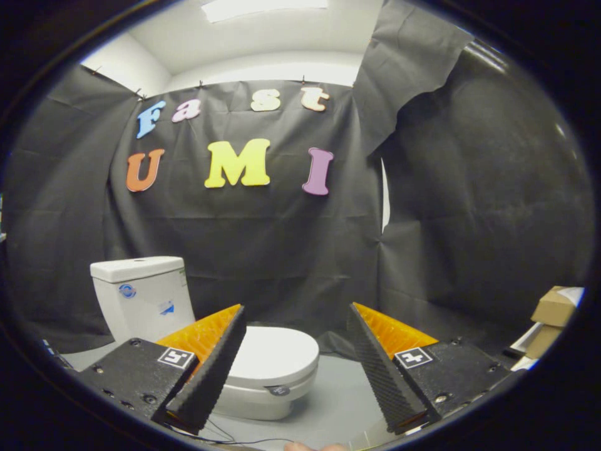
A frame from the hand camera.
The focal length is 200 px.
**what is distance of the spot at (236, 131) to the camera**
101.8 centimeters from the camera.

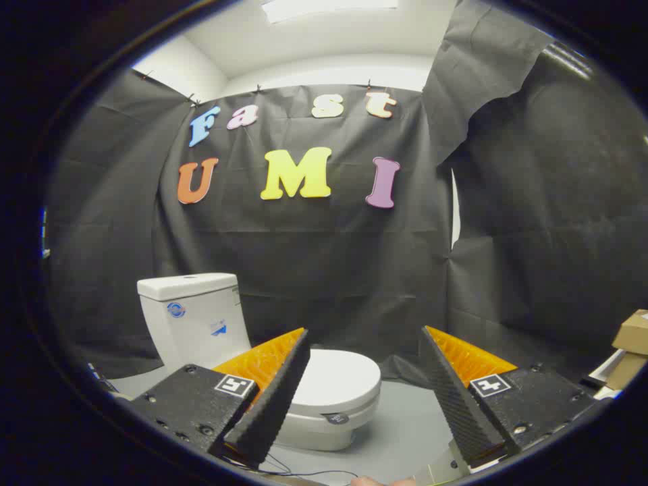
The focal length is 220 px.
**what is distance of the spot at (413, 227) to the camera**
102.8 centimeters from the camera.

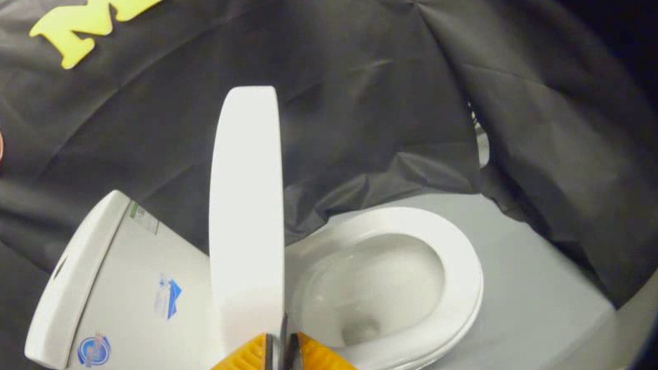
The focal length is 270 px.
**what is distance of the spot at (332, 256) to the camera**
47.1 centimeters from the camera.

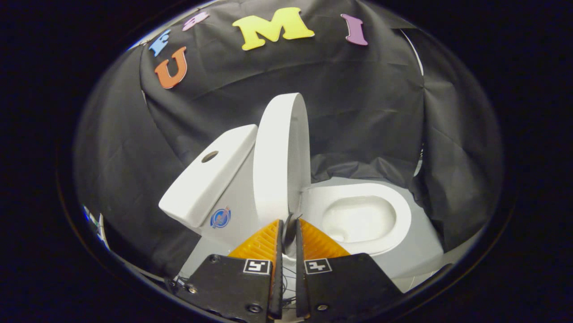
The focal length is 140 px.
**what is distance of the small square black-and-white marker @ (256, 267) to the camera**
5.9 centimeters from the camera.

